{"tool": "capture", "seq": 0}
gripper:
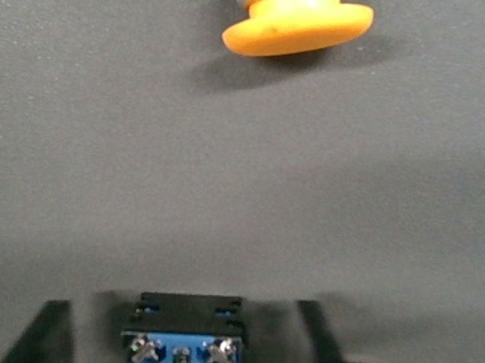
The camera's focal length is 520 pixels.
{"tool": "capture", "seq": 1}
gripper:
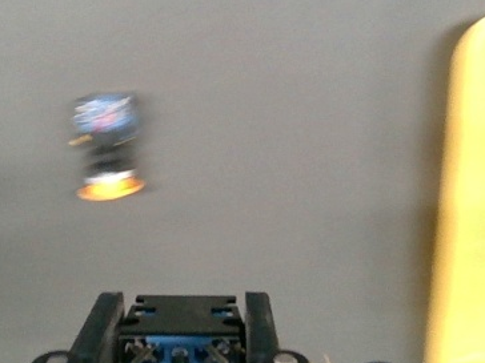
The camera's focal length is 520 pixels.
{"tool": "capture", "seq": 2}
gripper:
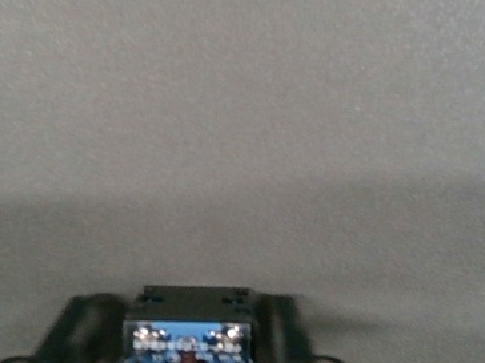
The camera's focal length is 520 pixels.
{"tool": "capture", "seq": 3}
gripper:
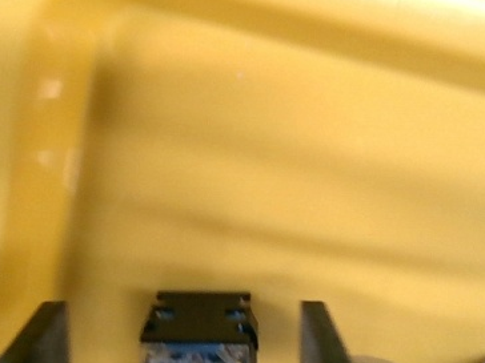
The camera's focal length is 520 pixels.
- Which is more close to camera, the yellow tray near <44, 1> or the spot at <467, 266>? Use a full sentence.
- Depth-wise, of the yellow tray near <44, 1> and the spot at <467, 266>, the nearer is the yellow tray near <44, 1>.
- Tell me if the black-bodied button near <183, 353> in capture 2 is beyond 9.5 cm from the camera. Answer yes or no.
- yes
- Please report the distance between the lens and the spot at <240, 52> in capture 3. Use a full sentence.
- The spot at <240, 52> in capture 3 has a depth from the camera of 15.1 cm.
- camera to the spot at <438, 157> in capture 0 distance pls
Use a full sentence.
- Measured from the camera, the spot at <438, 157> in capture 0 is 15.5 cm away.
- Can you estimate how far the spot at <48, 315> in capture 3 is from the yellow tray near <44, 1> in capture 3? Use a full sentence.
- The vector from the yellow tray near <44, 1> in capture 3 to the spot at <48, 315> in capture 3 has a length of 8.5 cm.
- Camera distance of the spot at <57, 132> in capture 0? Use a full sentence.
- The camera is separated from the spot at <57, 132> in capture 0 by 15.2 cm.
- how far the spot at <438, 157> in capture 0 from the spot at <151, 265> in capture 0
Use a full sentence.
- Measured point to point, the spot at <438, 157> in capture 0 and the spot at <151, 265> in capture 0 are 9.2 cm apart.
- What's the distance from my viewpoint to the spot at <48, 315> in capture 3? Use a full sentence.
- The spot at <48, 315> in capture 3 lies at roughly 14.3 cm from the camera.
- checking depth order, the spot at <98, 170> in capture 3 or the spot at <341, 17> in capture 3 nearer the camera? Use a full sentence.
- Comparing how far the spot at <98, 170> in capture 3 and the spot at <341, 17> in capture 3 are from the camera, the nearer is the spot at <341, 17> in capture 3.
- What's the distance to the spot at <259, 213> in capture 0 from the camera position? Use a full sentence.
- The depth of the spot at <259, 213> in capture 0 is 15.7 cm.
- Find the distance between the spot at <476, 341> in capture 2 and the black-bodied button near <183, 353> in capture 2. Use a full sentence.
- The segment joining the spot at <476, 341> in capture 2 and the black-bodied button near <183, 353> in capture 2 has a length of 9.0 cm.
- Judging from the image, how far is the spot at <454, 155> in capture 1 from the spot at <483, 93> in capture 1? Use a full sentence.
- From the spot at <454, 155> in capture 1 to the spot at <483, 93> in capture 1 it is 5.3 cm.
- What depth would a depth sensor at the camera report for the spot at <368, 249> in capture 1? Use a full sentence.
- Looking through the camera, the spot at <368, 249> in capture 1 is about 44.4 cm away.
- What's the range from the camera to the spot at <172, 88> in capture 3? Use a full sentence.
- By my estimate, the spot at <172, 88> in capture 3 is 15.4 cm from the camera.
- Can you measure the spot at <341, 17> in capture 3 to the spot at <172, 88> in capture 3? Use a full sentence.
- The distance from the spot at <341, 17> in capture 3 to the spot at <172, 88> in capture 3 is 5.3 cm.
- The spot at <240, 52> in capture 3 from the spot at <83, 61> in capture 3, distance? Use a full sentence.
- From the spot at <240, 52> in capture 3 to the spot at <83, 61> in capture 3 it is 4.6 cm.
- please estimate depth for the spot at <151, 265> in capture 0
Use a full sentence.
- In camera coordinates, the spot at <151, 265> in capture 0 has a depth of 15.9 cm.
